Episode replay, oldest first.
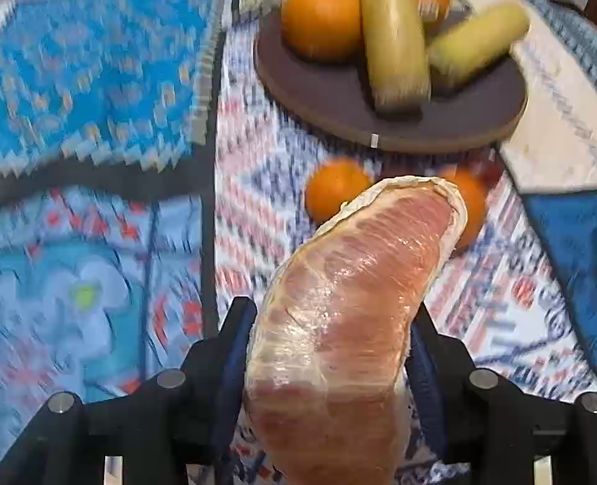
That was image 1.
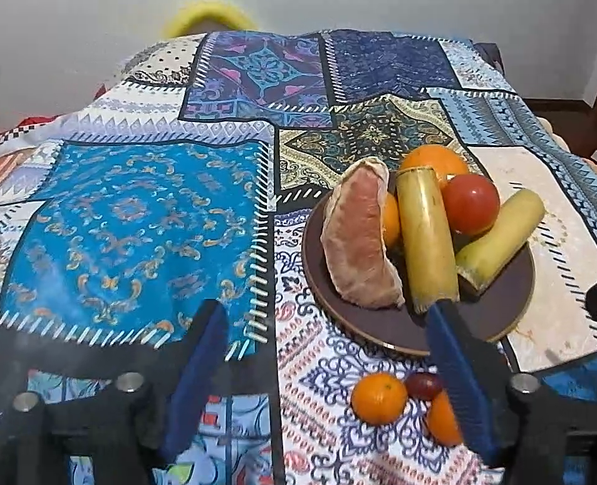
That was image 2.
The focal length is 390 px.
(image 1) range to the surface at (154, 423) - 6.7cm.
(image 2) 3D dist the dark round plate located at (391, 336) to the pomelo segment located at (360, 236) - 7.2cm.
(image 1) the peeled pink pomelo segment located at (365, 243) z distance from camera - 10.8cm.
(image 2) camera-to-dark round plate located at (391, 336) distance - 25.0cm.
